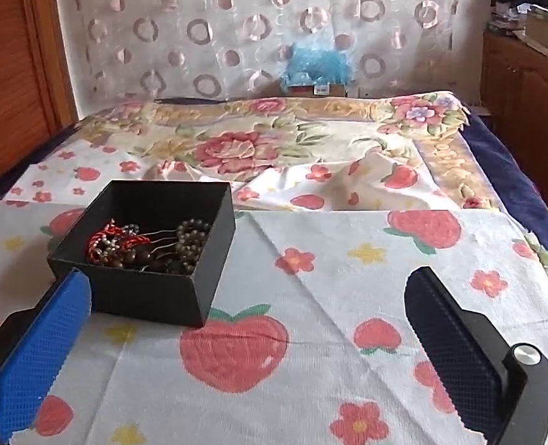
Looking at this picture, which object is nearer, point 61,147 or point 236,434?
point 236,434

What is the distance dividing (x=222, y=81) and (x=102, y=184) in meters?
1.318

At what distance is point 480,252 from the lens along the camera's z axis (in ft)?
1.107

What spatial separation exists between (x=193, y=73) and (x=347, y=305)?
2061mm

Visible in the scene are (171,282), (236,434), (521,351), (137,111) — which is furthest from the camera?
(137,111)

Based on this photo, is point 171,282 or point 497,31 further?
point 497,31

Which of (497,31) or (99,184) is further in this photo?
(497,31)

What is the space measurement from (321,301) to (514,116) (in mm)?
1871

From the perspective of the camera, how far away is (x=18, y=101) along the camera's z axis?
3.511ft

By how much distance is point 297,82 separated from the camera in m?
1.985

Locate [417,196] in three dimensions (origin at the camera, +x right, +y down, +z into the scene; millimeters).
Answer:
(282, -45, 730)

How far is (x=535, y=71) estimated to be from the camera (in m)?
1.382

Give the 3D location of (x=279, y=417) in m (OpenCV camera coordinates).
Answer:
(0.005, 0.127, 0.230)

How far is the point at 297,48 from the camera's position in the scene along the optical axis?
6.515 ft

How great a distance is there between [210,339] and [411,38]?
2.058m

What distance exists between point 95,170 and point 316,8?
1.495 meters

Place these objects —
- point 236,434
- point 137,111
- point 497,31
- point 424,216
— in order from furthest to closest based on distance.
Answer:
point 497,31
point 137,111
point 424,216
point 236,434

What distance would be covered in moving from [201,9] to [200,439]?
2115 mm

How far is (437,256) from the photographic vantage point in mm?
341

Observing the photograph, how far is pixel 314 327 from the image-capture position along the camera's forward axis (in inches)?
11.44

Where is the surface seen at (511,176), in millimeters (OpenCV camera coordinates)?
(669, -103, 943)

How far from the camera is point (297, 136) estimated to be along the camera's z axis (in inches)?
48.68

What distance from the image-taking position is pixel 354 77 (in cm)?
202.2
